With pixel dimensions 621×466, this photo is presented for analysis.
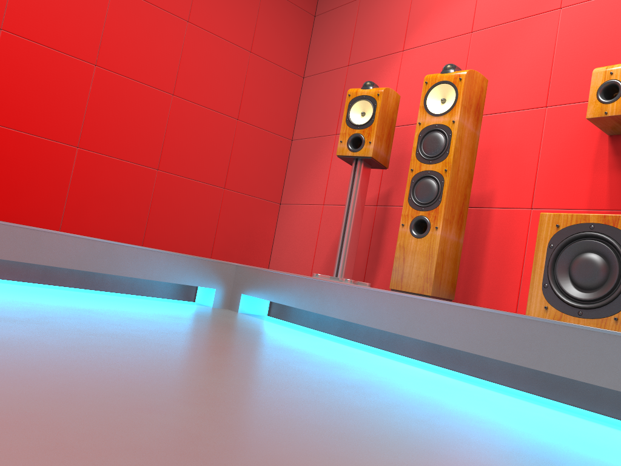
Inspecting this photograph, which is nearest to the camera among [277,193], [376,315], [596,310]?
[596,310]

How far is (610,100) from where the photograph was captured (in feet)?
6.97

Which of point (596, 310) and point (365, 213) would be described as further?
point (365, 213)

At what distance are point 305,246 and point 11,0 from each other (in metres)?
2.24

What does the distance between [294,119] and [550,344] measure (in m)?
2.94

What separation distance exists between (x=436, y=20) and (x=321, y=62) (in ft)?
3.43

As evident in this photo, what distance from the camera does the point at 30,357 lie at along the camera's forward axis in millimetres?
1063

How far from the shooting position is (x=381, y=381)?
4.92 ft

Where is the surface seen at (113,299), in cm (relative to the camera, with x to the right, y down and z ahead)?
(-87, 29, 239)

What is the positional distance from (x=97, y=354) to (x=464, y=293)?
6.50 ft

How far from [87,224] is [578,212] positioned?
2632mm

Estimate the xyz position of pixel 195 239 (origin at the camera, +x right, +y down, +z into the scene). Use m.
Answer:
(-0.78, 0.05, 3.64)

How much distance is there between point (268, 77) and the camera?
3953 millimetres

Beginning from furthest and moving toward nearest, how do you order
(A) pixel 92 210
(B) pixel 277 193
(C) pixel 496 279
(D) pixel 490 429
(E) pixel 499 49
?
(B) pixel 277 193, (A) pixel 92 210, (E) pixel 499 49, (C) pixel 496 279, (D) pixel 490 429

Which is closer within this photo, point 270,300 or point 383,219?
point 270,300

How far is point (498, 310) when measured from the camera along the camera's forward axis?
5.63ft

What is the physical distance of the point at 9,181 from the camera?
9.56ft

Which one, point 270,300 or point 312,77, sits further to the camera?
point 312,77

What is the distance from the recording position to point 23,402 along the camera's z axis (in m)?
0.78

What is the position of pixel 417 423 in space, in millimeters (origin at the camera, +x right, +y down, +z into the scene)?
(216, 384, 1084)

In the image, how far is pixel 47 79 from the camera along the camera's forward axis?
118 inches

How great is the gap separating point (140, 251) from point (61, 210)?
0.83 meters

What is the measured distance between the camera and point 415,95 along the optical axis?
3241 millimetres
